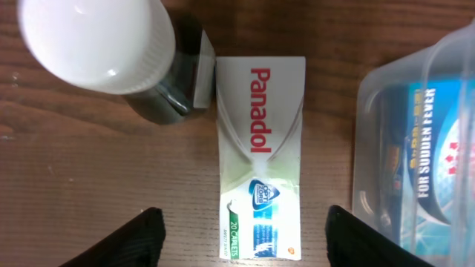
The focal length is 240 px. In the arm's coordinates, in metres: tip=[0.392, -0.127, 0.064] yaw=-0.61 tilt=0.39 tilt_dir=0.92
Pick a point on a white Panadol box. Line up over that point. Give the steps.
White Panadol box: pixel (260, 81)
Where the gripper would land: (236, 187)
Error right in the image ≈ 0.013 m
Error up in the image ≈ 0.060 m
Image right, in the arm's axes = (cos(yaw), sin(yaw)) = (cos(-0.61), sin(-0.61)) = (0.820, -0.573)
Image up, in the arm's axes = (-sin(yaw), cos(yaw)) = (0.573, 0.820)
Move = error right · image right + error up · image up = 0.013 · (0.820, -0.573) + 0.060 · (0.573, 0.820) = (0.045, 0.042) m
New position = tip + move = (0.392, -0.127) + (0.045, 0.042) = (0.437, -0.085) m
Length of the move = √(0.045² + 0.042²) = 0.062 m
Already lined up (within 0.02 m)? 0.062 ≥ 0.02, so no
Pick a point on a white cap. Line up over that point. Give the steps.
White cap: pixel (101, 41)
Where the gripper would land: (236, 187)
Error right in the image ≈ -0.031 m
Error up in the image ≈ 0.056 m
Image right, in the arm's axes = (cos(yaw), sin(yaw)) = (cos(-0.61), sin(-0.61)) = (0.820, -0.573)
Image up, in the arm's axes = (-sin(yaw), cos(yaw)) = (0.573, 0.820)
Move = error right · image right + error up · image up = -0.031 · (0.820, -0.573) + 0.056 · (0.573, 0.820) = (0.007, 0.064) m
New position = tip + move = (0.392, -0.127) + (0.007, 0.064) = (0.399, -0.063) m
Length of the move = √(0.007² + 0.064²) = 0.064 m
Already lined up (within 0.02 m)? 0.064 ≥ 0.02, so no
